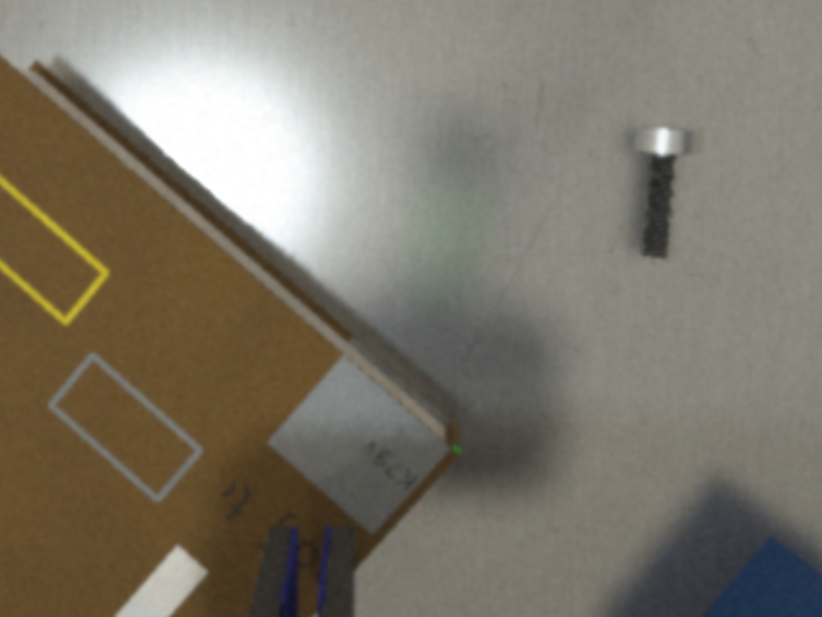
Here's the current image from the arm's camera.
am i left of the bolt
yes
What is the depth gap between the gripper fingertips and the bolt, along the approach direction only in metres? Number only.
0.012
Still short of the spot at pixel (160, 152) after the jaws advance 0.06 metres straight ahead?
no
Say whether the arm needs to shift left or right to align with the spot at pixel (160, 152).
left
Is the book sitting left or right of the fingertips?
left
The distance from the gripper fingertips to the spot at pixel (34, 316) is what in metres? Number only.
0.075
